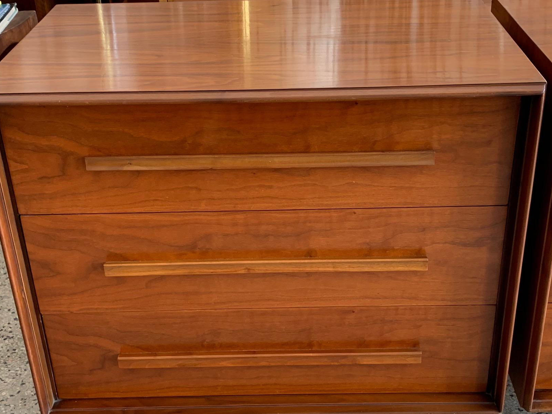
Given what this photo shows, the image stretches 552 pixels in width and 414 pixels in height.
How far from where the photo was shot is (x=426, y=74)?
101 cm

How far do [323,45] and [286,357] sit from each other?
564 millimetres

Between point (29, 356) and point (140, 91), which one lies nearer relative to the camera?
point (140, 91)

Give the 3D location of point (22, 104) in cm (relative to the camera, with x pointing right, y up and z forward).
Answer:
(-36, 15, 98)

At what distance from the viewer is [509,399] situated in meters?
1.49

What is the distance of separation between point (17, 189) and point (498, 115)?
76cm

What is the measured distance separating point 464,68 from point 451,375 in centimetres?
57

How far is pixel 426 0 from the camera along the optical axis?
1409mm

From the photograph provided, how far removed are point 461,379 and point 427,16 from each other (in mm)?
700

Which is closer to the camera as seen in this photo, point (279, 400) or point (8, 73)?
point (8, 73)

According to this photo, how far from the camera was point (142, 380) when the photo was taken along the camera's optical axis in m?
1.27

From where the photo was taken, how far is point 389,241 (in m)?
1.13

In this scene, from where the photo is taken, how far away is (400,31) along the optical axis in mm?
1231

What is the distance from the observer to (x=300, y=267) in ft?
3.75

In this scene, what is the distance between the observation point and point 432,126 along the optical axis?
1.02 m

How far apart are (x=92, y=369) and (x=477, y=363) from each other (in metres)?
0.71

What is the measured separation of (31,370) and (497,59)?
3.10ft

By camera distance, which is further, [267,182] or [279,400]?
[279,400]

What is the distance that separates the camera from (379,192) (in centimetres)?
108

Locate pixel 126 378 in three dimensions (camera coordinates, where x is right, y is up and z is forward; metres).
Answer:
(-0.28, -0.32, 1.27)

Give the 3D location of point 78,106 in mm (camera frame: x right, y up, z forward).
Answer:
(-293, 149, 1009)
